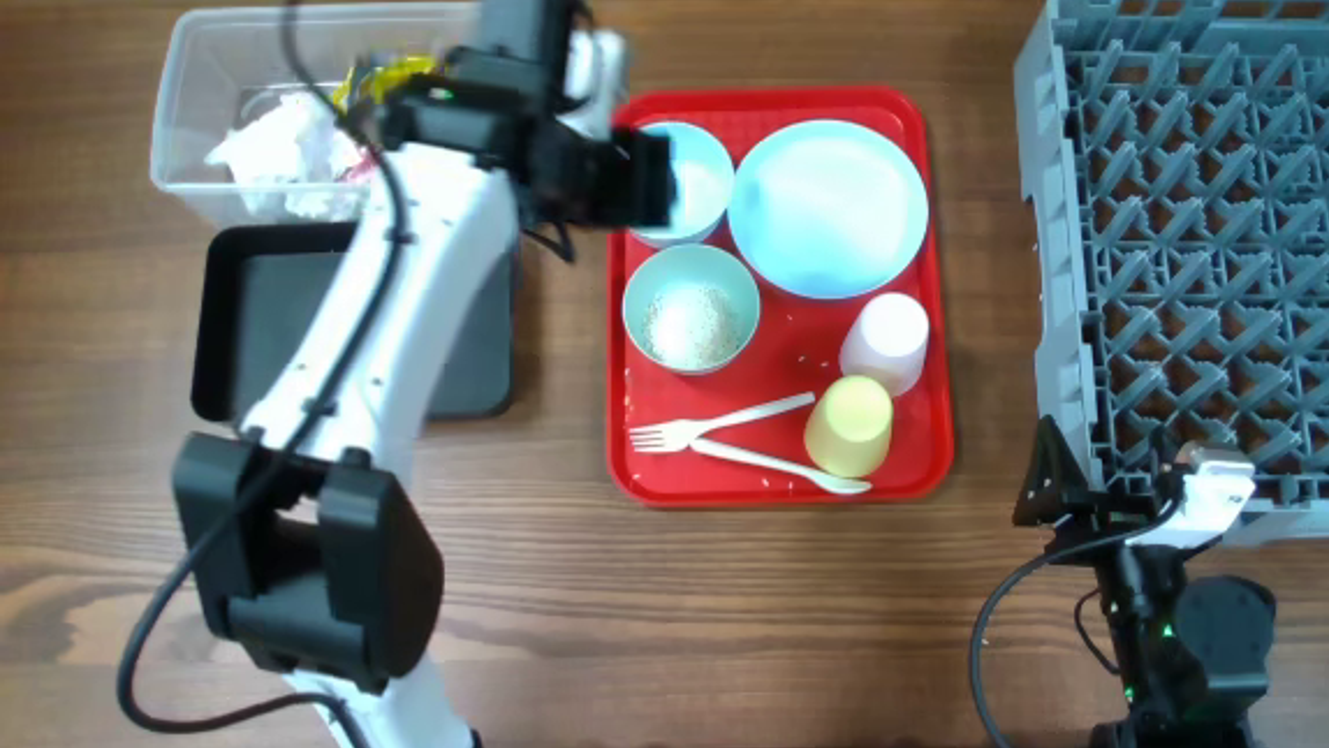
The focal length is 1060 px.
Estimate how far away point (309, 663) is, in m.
0.523
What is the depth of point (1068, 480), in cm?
70.3
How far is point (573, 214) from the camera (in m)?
0.711
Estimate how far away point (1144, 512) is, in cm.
70.7
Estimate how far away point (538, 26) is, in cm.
59.8
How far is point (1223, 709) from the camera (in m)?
0.622
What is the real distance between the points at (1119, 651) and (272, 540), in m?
0.519
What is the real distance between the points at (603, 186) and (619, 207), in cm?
1.8
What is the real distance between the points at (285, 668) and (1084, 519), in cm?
49.3
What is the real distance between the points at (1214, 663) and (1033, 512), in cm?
16.5
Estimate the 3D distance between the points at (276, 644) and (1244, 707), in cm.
52.9
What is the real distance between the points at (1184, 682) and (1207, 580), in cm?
6.2
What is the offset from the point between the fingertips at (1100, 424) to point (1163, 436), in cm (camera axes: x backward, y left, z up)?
-0.4, -4.8, -0.9
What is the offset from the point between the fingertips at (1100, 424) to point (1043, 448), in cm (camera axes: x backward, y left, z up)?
2.0, 4.9, -1.6
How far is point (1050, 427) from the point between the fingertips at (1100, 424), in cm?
5.5
